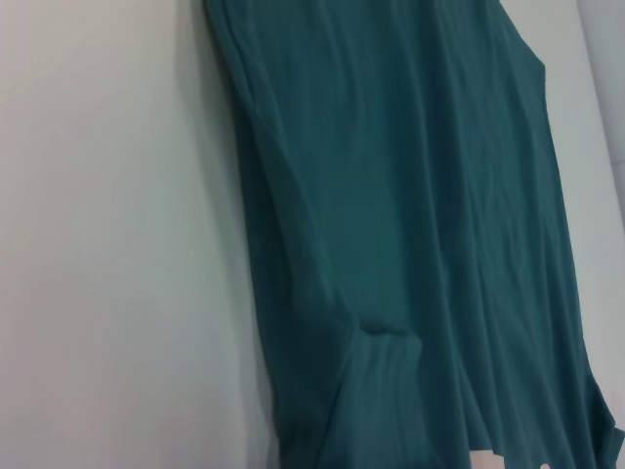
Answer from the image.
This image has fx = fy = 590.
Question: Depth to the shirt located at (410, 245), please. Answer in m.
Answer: Approx. 0.31 m

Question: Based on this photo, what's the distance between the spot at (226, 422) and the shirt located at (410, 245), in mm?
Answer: Approx. 154 mm

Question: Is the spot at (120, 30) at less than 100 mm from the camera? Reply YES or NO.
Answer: NO

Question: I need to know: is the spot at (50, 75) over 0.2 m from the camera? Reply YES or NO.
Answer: NO

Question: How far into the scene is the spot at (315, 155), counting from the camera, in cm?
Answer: Approx. 26 cm

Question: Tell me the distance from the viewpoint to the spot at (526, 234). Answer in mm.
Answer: Approx. 481 mm

